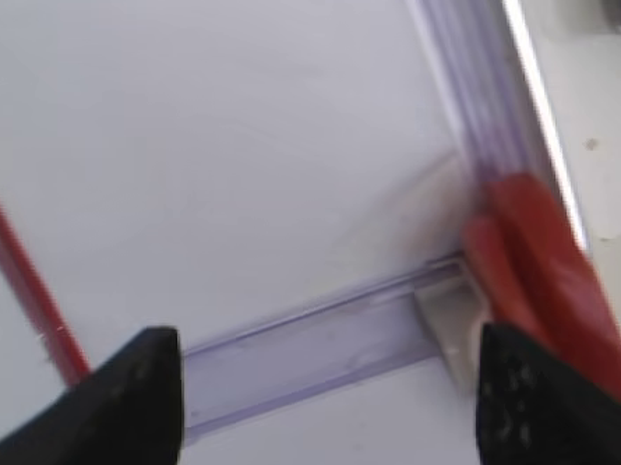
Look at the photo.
how far away is the tomato slices at (549,292) from the camera in this shot

17.9 centimetres

Camera-to-pixel (416,165) range?

23.0 centimetres

What's the range from the camera to pixel (108,313)?

24.7 centimetres

How far is pixel (222,250) from where the picture was taken?

23.9 centimetres

camera to pixel (440,461) longer than camera to pixel (233,207)? Reply YES or NO.

YES

Give me the range from the camera to pixel (141,222).

23.6 centimetres

